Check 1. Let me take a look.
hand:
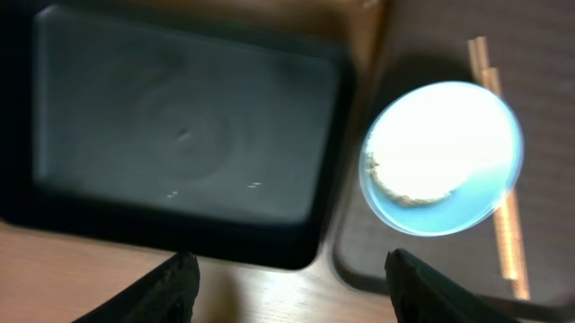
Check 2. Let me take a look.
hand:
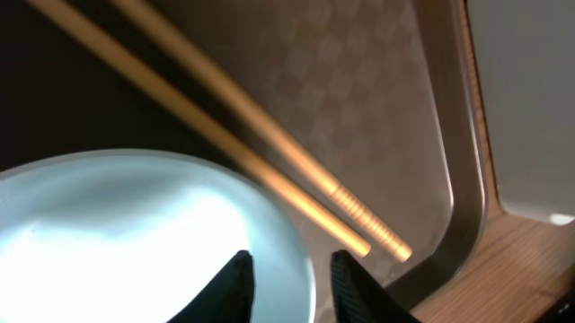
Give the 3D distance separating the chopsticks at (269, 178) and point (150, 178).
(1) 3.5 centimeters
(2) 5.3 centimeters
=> 2
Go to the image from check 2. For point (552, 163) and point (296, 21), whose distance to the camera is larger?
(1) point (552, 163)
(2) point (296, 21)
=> 1
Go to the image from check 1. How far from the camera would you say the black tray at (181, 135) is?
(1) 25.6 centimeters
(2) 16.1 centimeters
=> 1
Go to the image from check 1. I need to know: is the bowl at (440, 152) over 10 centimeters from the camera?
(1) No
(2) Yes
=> 2
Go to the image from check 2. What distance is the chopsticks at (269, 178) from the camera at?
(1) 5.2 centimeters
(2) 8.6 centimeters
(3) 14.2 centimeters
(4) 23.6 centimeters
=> 3
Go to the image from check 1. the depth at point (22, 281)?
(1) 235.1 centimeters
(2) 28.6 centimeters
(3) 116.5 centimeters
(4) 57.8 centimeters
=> 2
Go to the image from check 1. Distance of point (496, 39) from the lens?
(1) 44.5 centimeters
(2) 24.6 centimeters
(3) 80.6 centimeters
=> 2
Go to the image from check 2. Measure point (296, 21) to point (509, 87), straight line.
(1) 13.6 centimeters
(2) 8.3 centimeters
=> 1
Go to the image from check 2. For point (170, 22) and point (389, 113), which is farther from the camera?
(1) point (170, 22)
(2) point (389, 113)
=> 2
